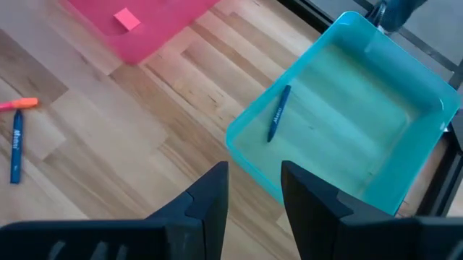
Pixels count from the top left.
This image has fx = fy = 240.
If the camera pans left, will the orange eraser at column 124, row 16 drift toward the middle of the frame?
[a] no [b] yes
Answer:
[b]
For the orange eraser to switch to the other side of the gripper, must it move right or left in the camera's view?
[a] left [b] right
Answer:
[b]
